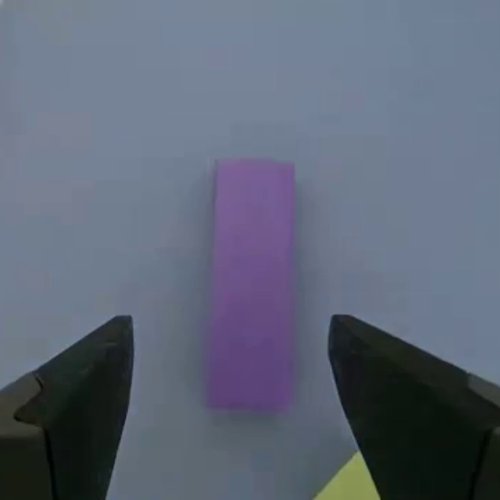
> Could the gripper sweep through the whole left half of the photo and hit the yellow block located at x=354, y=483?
No.
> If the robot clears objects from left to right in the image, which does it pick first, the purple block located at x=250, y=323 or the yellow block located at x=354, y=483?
The purple block.
